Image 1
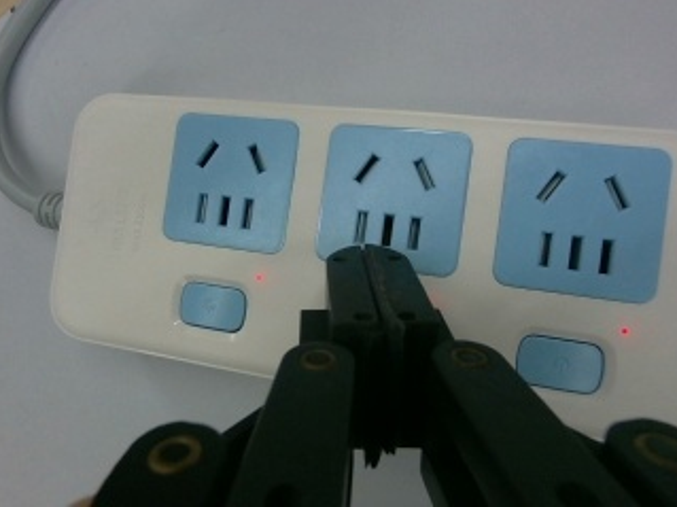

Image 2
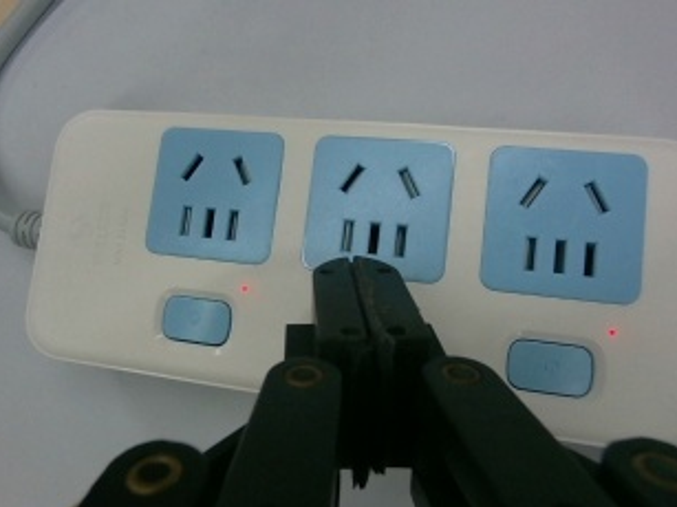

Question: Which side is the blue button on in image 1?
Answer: left

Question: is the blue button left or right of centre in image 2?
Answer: right

